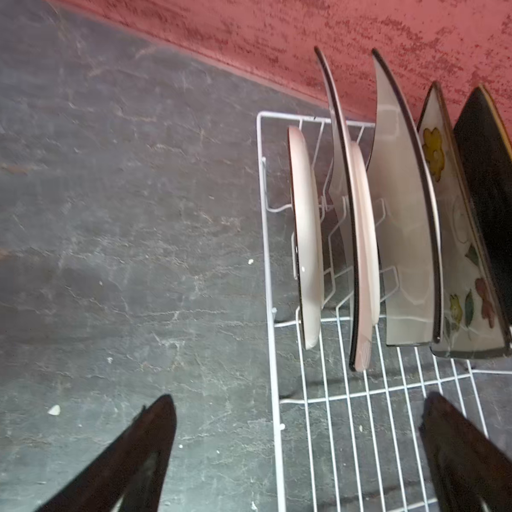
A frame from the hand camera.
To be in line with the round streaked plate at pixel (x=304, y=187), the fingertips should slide 0.4 inches right.
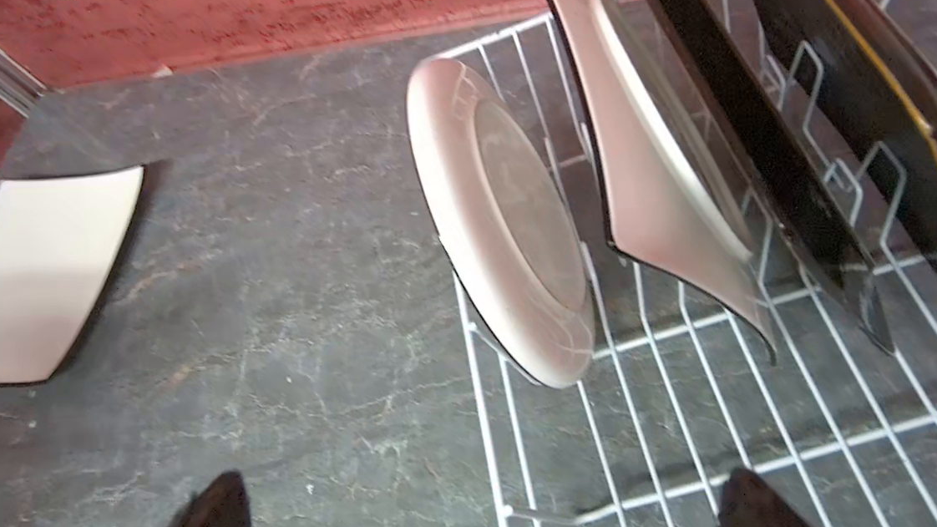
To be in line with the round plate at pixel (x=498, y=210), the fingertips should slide 0.6 inches right.
